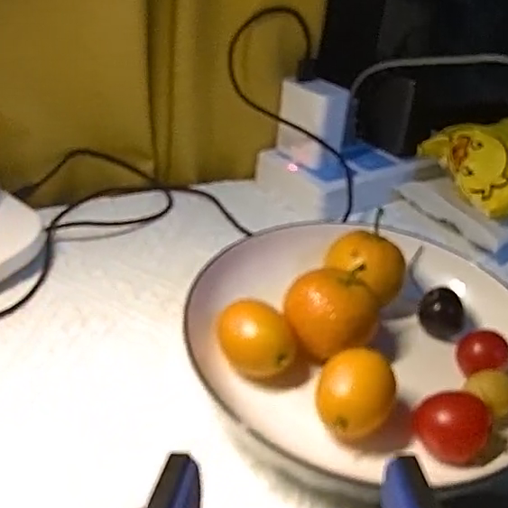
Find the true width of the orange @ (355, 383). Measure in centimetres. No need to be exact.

The orange @ (355, 383): about 3 centimetres.

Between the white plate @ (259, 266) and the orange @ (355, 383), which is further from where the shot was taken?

The white plate.

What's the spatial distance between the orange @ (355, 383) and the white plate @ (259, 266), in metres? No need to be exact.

Estimated: 0.10 metres.

